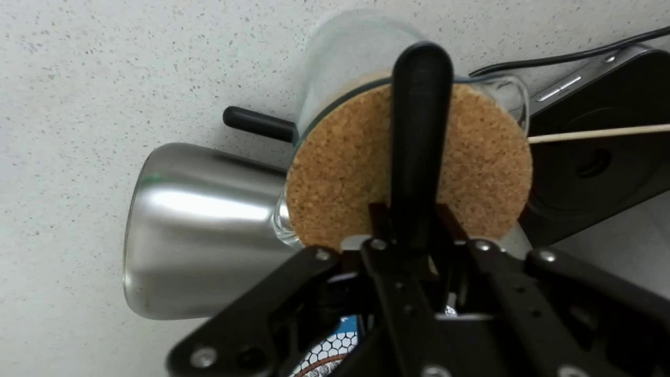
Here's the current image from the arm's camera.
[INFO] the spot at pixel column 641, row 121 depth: 14 inches
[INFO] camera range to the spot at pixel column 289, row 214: 7 inches
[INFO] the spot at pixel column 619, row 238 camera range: 16 inches
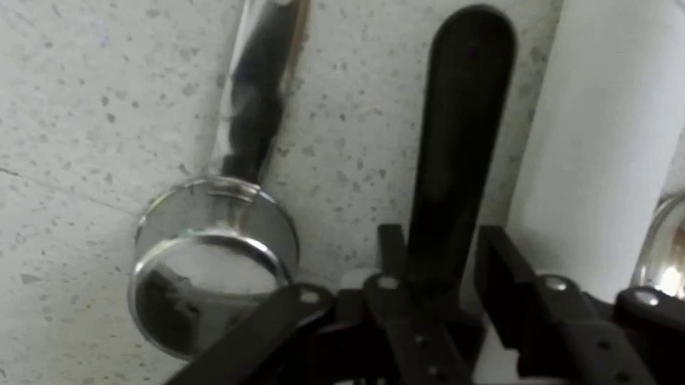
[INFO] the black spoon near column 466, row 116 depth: 6 inches
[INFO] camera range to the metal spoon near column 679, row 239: 8 inches
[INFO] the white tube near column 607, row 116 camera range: 6 inches
